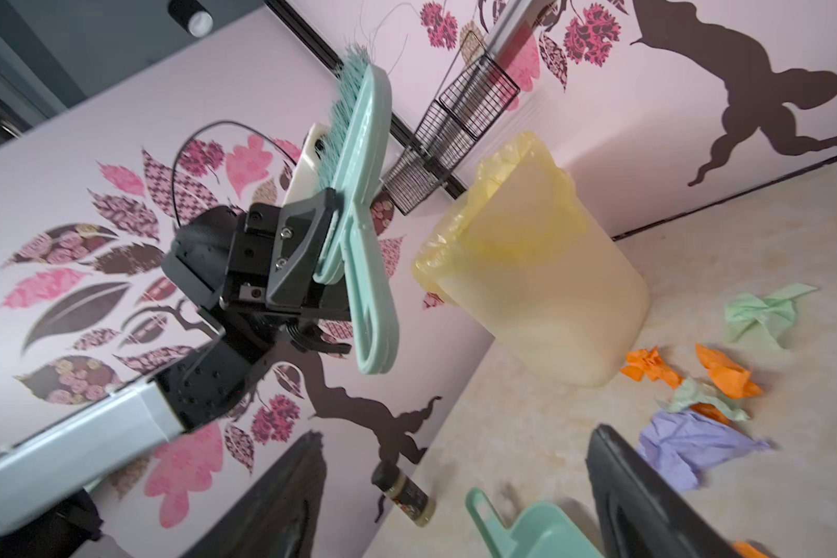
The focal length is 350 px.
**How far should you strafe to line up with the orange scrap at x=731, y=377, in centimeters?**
right: 24.2 centimeters

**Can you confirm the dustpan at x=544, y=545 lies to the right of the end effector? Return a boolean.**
true

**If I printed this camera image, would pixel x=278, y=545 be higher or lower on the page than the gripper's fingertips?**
lower

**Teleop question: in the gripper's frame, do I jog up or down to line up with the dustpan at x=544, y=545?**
down

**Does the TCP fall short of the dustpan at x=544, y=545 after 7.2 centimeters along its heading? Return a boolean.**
true

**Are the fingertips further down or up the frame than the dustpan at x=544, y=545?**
up

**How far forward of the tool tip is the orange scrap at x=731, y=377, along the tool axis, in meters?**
0.158 meters

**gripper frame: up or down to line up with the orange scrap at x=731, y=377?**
down

